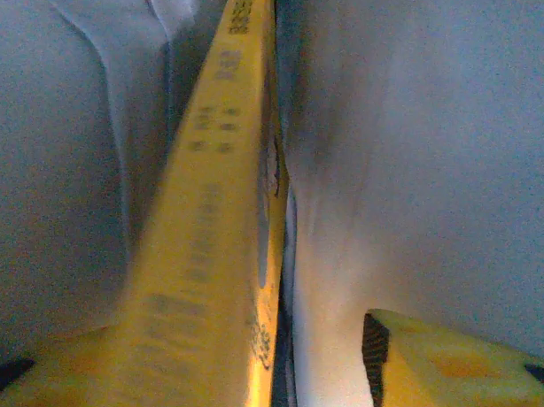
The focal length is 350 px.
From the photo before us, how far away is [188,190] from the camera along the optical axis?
0.062 m

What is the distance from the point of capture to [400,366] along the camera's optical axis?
0.071 metres

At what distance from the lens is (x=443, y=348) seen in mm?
69

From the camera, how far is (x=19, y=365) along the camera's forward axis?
63mm

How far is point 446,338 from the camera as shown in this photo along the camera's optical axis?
0.072 meters

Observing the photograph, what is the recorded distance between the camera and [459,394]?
0.179 ft

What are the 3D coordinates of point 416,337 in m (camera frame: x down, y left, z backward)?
(0.028, -0.031, -0.073)

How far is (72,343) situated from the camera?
7.1 centimetres

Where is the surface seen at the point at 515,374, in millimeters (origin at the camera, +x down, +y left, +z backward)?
(30, -42, -60)

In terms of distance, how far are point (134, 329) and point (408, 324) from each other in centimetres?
6.1

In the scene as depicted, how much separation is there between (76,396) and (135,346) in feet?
0.075

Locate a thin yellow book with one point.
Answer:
(209, 218)

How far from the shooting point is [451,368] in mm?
63
